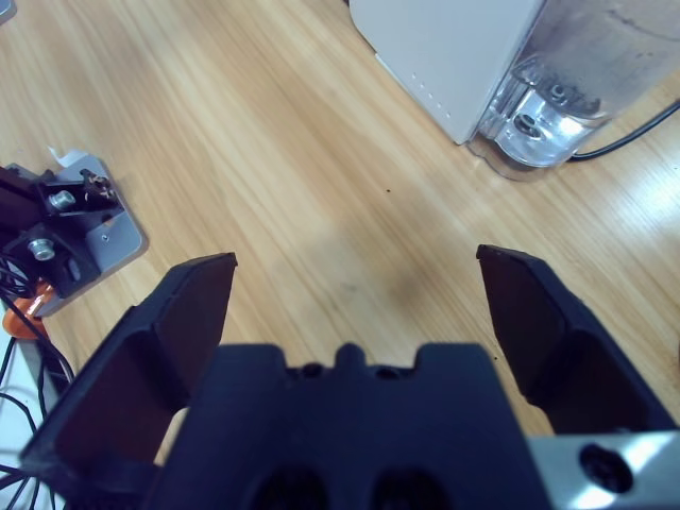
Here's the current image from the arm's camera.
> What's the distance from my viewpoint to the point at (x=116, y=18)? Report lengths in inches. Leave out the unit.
12.8
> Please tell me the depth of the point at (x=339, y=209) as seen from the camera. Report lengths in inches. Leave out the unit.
10.7
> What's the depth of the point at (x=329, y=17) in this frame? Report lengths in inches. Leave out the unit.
12.5
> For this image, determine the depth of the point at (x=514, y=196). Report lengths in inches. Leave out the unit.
10.6
